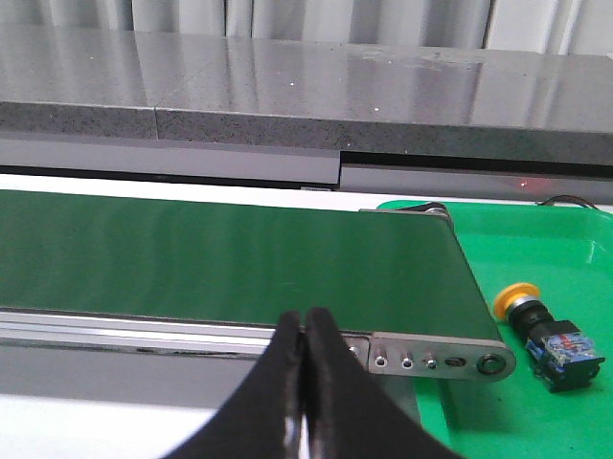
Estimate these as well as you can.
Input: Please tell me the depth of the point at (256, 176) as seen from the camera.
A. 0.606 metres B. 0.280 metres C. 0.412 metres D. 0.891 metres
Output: A
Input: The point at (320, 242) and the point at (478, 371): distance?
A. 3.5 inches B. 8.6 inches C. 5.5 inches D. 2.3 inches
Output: C
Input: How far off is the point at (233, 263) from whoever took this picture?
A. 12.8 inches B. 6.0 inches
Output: A
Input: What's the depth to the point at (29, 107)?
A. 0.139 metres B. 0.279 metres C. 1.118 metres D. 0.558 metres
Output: D
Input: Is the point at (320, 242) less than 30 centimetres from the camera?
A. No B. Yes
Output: A
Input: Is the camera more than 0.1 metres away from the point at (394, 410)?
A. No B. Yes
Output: A
